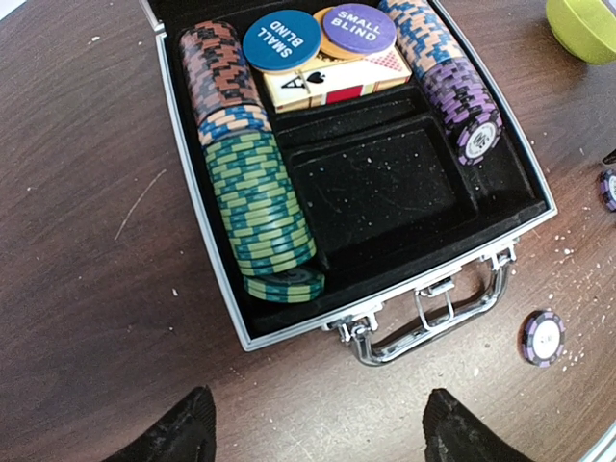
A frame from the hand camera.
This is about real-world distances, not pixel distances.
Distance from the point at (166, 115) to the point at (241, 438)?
Close to 21.4 cm.
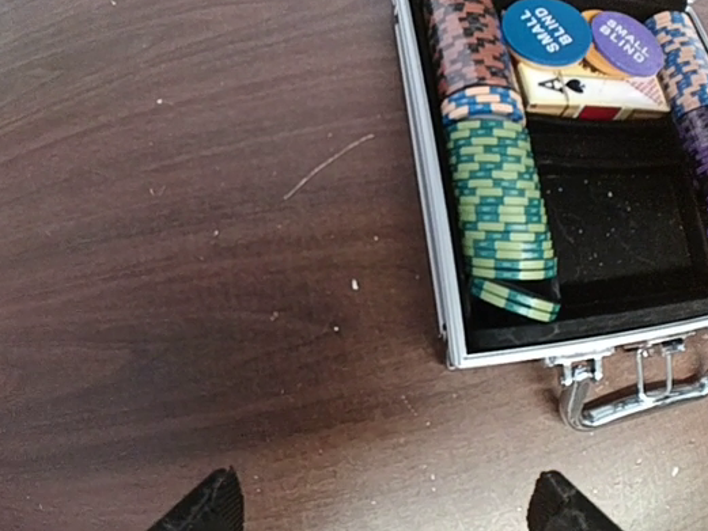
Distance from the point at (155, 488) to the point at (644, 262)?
Close to 26.7 cm.
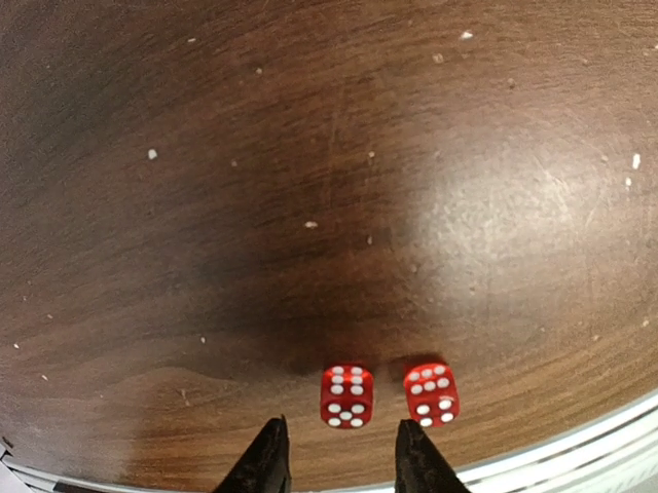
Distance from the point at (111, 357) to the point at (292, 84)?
Close to 12.3 cm.
